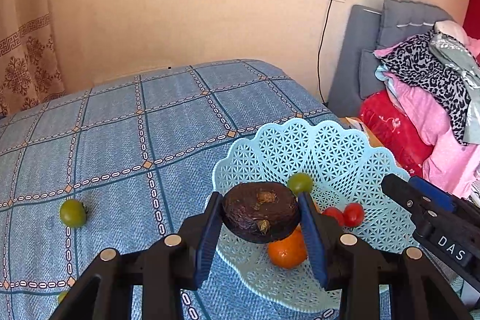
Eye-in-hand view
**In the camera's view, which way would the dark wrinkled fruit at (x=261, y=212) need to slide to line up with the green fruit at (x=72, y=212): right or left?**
Left

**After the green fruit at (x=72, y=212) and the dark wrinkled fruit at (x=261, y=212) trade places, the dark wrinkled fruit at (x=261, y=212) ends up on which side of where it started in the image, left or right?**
Left

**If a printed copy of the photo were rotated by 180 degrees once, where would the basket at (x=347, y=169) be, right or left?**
Left

